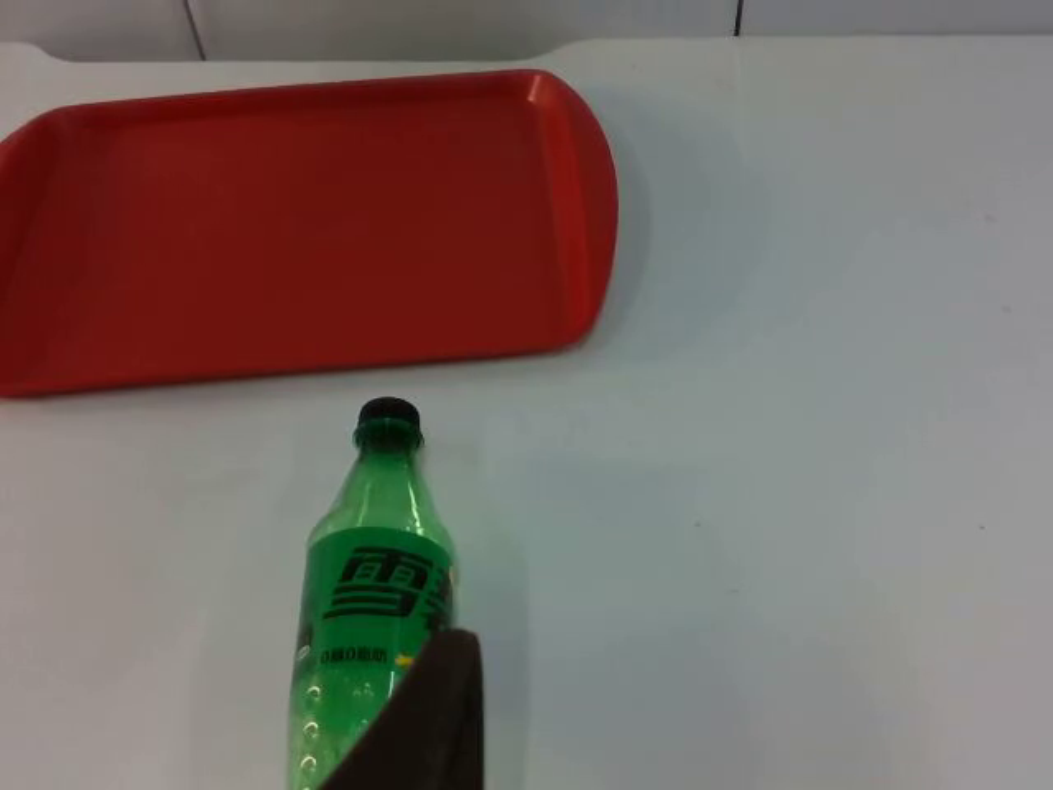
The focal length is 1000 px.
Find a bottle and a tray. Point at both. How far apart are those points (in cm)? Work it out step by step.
Bottle: at (379, 580), depth ~ 37.8 cm
Tray: at (341, 226), depth ~ 59.9 cm
Gap in the image plane ~ 18.5 cm
Depth gap = 59.9 - 37.8 = 22.1 cm
Total distance = sqrt(gap in the image plane**2 + depth gap**2) = sqrt(18.5**2 + 22.1**2) = 28.8 cm
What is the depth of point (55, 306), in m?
0.565
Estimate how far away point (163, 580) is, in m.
0.452
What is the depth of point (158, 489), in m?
0.484
